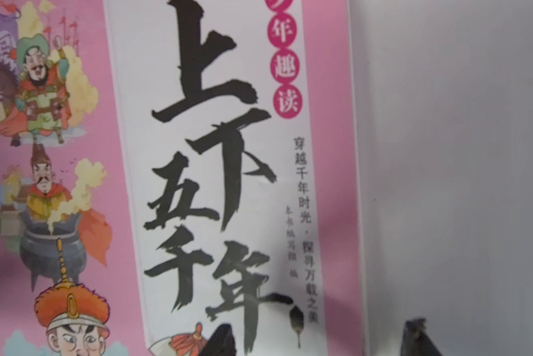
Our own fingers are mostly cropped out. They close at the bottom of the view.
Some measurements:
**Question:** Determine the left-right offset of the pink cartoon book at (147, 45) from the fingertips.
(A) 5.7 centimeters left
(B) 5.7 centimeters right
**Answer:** (A)

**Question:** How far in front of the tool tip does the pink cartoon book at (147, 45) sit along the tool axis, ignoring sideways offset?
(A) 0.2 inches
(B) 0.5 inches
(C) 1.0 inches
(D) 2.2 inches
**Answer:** (D)

